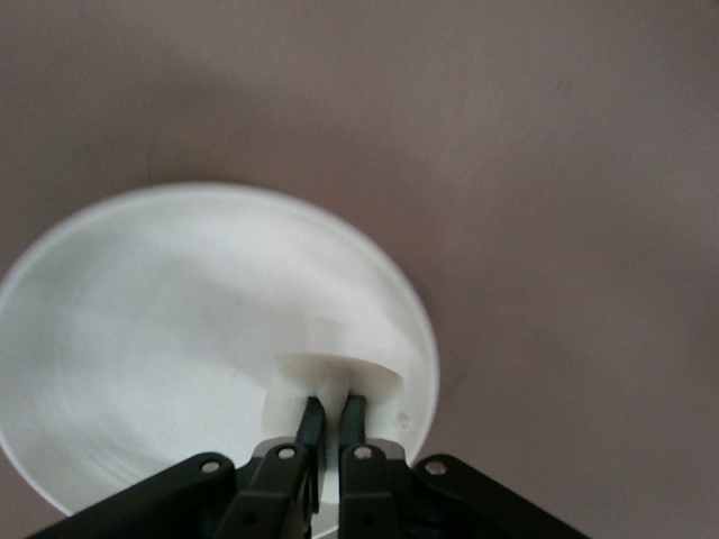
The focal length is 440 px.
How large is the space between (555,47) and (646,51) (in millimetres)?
41

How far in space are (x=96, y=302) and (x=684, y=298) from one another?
293 millimetres

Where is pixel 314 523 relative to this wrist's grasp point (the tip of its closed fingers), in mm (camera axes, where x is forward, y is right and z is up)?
(62, -15, -68)

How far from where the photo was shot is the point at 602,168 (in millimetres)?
200

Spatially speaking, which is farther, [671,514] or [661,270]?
[671,514]

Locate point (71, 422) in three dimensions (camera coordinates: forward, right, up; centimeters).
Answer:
(21.0, -14.2, -7.2)

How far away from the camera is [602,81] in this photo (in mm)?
186

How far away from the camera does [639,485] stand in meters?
0.28

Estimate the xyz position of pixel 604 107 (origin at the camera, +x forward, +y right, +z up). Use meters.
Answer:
(0.190, 0.106, 0.074)

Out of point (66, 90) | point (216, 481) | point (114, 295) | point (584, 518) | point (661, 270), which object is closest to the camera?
point (216, 481)

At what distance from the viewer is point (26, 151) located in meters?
0.17

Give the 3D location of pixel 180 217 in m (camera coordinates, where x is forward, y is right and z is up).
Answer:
(0.178, -0.075, 0.023)

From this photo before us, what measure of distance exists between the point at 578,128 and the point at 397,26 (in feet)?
0.30

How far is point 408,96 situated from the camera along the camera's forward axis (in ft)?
0.59

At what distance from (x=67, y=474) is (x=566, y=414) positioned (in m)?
0.26

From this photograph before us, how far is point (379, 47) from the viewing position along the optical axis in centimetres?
17.1

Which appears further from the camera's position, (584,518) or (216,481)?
(584,518)

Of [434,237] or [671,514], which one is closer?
[434,237]

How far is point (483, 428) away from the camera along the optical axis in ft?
0.80

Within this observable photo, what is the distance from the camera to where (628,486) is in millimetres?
276

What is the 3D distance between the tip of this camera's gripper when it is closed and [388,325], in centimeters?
6.2

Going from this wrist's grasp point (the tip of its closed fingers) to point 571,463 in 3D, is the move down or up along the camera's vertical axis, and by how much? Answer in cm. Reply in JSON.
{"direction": "down", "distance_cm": 5.3}

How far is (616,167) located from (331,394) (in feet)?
0.54

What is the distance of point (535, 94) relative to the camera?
0.605ft

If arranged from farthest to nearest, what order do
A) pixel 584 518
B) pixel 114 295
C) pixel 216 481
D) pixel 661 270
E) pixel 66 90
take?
pixel 584 518, pixel 661 270, pixel 114 295, pixel 66 90, pixel 216 481

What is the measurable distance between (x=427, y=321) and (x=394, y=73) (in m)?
0.11

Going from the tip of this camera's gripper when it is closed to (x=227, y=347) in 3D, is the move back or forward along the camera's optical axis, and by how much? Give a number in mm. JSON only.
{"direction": "forward", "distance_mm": 44}
